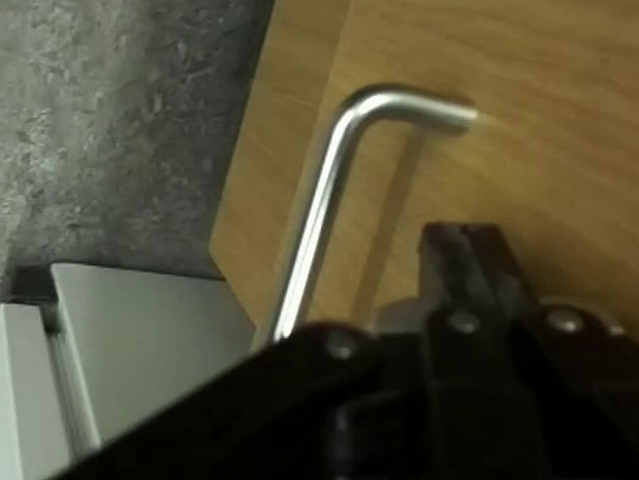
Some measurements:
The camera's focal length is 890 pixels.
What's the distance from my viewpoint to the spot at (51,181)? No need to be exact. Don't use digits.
ninety-eight centimetres
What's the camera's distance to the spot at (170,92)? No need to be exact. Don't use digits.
ninety-eight centimetres
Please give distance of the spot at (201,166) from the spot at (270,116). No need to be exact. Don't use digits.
nineteen centimetres
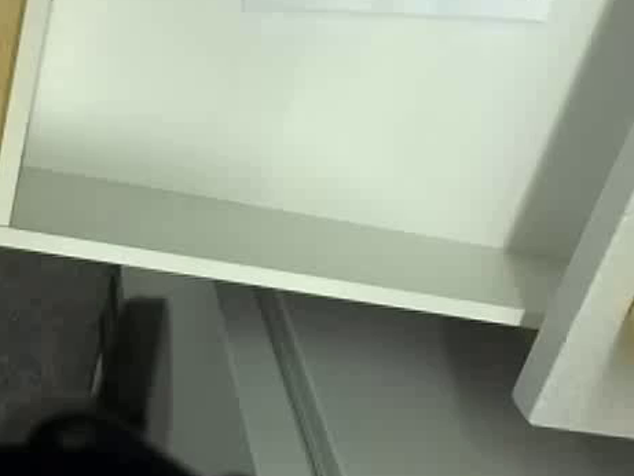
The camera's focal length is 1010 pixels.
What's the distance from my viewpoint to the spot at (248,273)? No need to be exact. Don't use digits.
sixty-three centimetres
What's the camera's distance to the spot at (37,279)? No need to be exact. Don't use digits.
one hundred fifty-six centimetres
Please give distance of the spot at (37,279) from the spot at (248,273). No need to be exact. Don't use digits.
one hundred two centimetres
